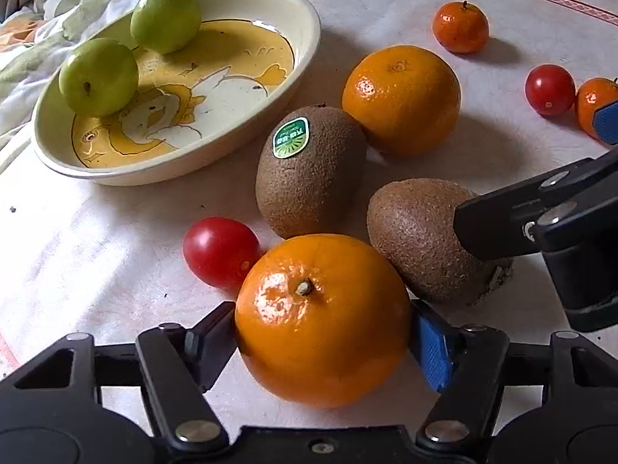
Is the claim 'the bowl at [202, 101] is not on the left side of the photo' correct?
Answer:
No
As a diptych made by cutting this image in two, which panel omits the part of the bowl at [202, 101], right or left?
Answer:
Right
